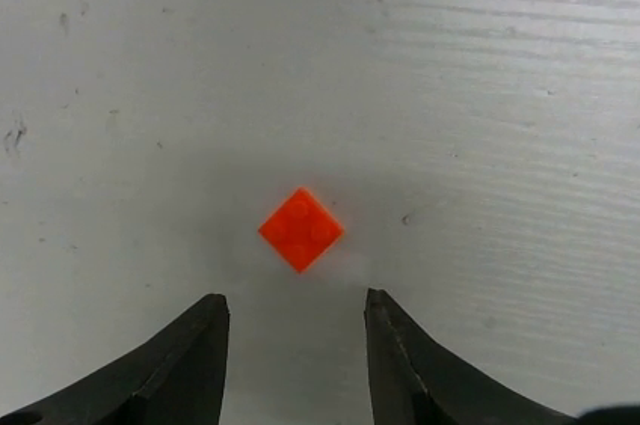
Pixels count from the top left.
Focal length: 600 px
The tiny bright-orange plastic brick at (x=302, y=229) sits 1.9cm from the gripper's fingertips.
